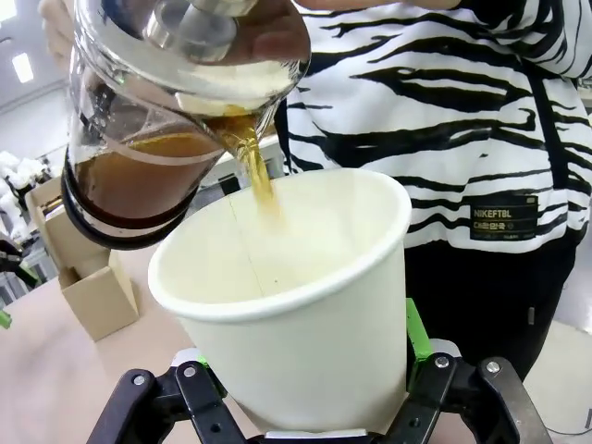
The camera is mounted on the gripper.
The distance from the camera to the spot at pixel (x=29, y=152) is 444.0 centimeters.
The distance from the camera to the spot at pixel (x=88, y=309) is 38.7 centimeters.
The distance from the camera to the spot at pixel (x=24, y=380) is 33.6 centimeters.
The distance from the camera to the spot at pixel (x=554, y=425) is 73.6 centimeters.
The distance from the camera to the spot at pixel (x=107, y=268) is 39.6 centimeters.
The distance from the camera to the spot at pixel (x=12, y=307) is 58.2 centimeters.
